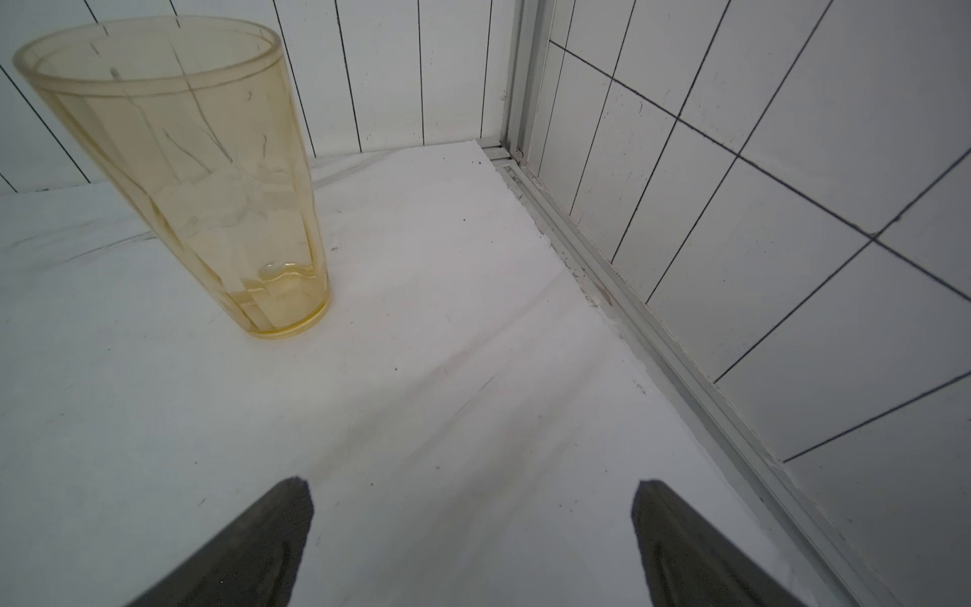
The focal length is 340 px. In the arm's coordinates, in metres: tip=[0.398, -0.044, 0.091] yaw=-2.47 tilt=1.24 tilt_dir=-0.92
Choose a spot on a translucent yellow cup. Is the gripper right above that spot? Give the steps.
Translucent yellow cup: pixel (167, 91)
Where the gripper would land: (468, 556)
Error right in the image ≈ -0.108 m
Error up in the image ≈ 0.095 m
Image right, in the arm's axes = (cos(yaw), sin(yaw)) = (cos(-2.47), sin(-2.47)) = (-0.783, -0.622)
Image up, in the arm's axes = (-sin(yaw), cos(yaw)) = (0.622, -0.783)
Move = error right × image right + error up × image up = -0.108 × (-0.783, -0.622) + 0.095 × (0.622, -0.783) = (0.144, -0.007) m
Target = tip + move = (0.398, -0.044) + (0.144, -0.007) = (0.542, -0.051) m
Distance to move = √(0.144² + (-0.007)²) = 0.144 m
Lined up (within 0.02 m)? 0.144 ≥ 0.02, so no
